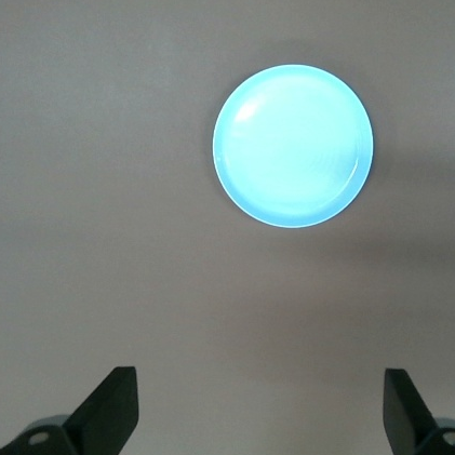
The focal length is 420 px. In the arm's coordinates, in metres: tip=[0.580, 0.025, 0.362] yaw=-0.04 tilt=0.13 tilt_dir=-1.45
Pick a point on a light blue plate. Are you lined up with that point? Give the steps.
Light blue plate: pixel (294, 131)
Where the gripper would land: (271, 223)
Gap right in the image ≈ 0.029 m
Gap up in the image ≈ 0.108 m
Image right, in the arm's axes = (cos(yaw), sin(yaw)) = (cos(-0.04), sin(-0.04)) = (0.999, -0.040)
Image up, in the arm's axes = (-sin(yaw), cos(yaw)) = (0.040, 0.999)
Move = gap right * image right + gap up * image up = 0.029 * (0.999, -0.040) + 0.108 * (0.040, 0.999) = (0.033, 0.107) m
Target = tip + move = (0.580, 0.025) + (0.033, 0.107) = (0.613, 0.132) m
Length of the move = sqrt(0.033^2 + 0.107^2) = 0.112 m
Lined up (within 0.02 m)? 0.112 >= 0.02, so no
